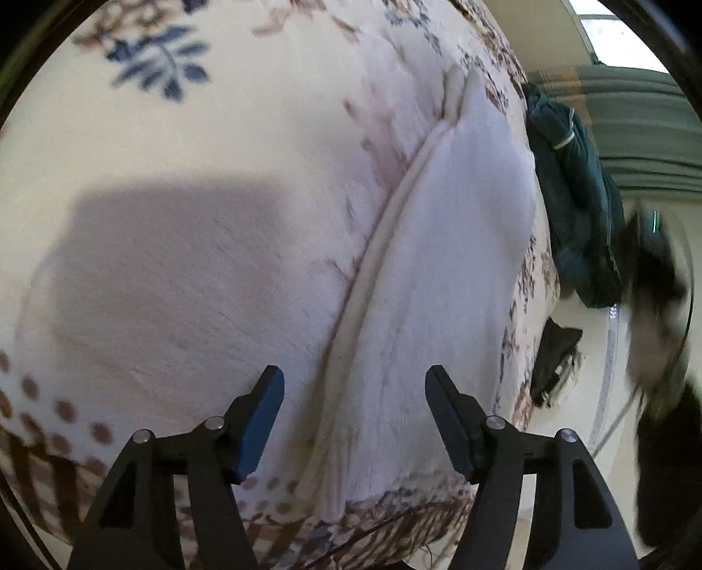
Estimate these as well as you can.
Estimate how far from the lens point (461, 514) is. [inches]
14.1in
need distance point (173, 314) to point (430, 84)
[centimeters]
30.1cm
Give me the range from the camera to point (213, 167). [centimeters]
9.3cm
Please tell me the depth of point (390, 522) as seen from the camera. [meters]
0.199m
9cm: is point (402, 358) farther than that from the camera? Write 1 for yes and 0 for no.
1
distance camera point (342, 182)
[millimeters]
142mm
